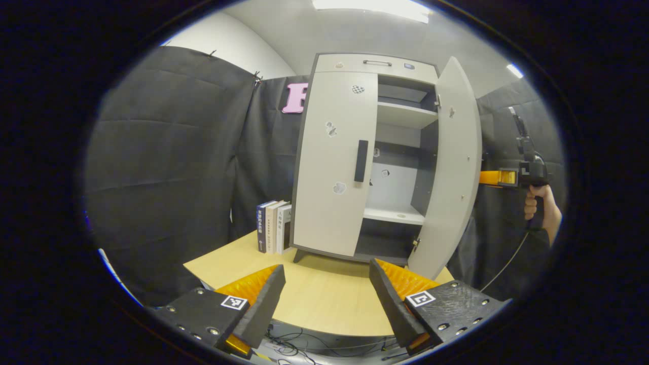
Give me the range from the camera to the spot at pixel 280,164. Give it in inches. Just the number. 45.5
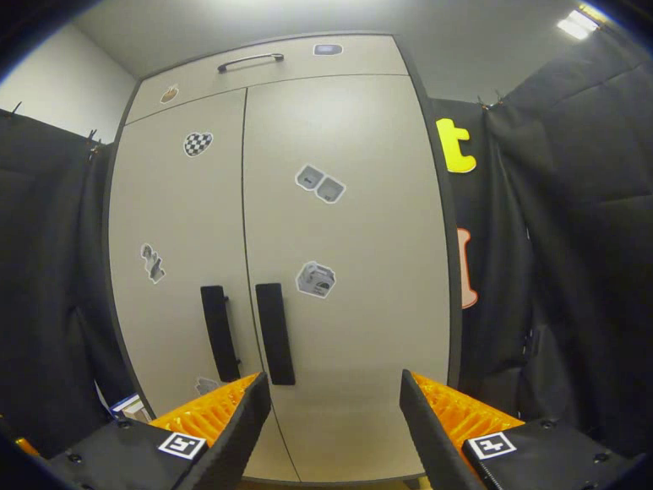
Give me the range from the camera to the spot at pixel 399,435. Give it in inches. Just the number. 11.0
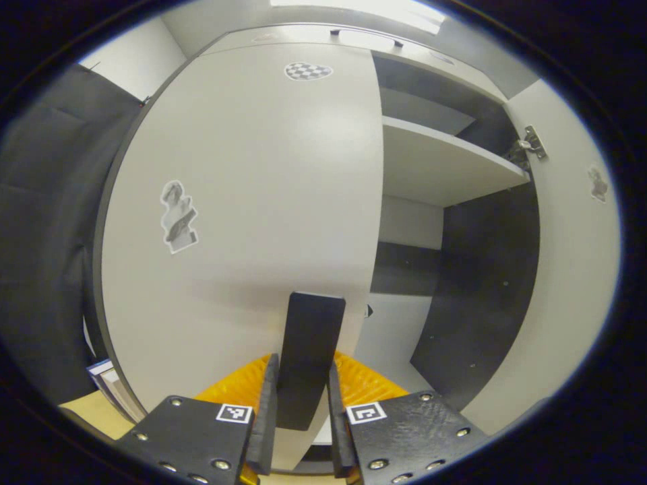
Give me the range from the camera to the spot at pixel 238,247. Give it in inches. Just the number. 5.7
